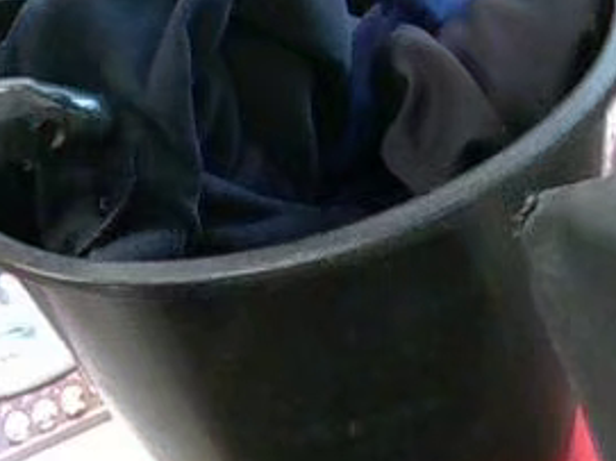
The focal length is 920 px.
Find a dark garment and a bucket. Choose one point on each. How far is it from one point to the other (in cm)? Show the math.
Dark garment: pixel (462, 94), depth ≈ 30.6 cm
Bucket: pixel (351, 400), depth ≈ 32.7 cm
Offset in the image plane ≈ 11.3 cm
Depth offset = 32.7 - 30.6 = 2.1 cm
Distance = sqrt(offset in the image plane^2 + depth offset^2) = sqrt(11.3^2 + 2.1^2) = 11.5 cm
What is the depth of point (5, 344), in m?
1.292
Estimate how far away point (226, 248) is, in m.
0.349
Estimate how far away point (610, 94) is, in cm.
27.9
